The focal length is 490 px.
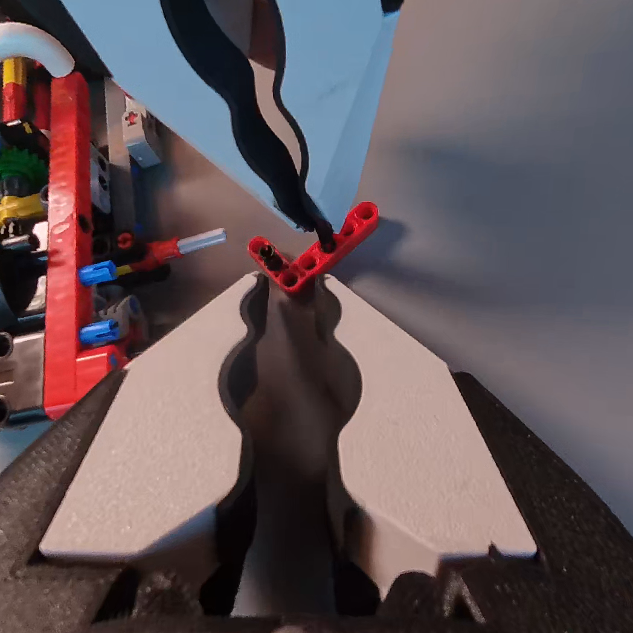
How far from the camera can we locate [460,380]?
0.312 feet

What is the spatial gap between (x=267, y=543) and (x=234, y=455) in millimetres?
73

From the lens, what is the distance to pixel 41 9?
92mm

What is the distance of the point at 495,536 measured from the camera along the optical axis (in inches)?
2.63

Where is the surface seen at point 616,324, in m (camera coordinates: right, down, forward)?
(0.083, 0.003, 0.141)

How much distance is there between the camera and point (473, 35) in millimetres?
178

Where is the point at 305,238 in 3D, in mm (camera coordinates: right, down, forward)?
(-5, -26, 163)

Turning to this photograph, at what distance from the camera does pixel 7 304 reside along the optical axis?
4.54 inches

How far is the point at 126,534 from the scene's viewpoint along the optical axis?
0.210 feet

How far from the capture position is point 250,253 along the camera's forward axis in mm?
159

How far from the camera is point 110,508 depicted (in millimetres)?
67

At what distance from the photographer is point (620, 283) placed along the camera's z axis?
5.67 inches

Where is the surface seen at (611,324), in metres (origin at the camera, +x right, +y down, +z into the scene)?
(0.082, 0.003, 0.141)
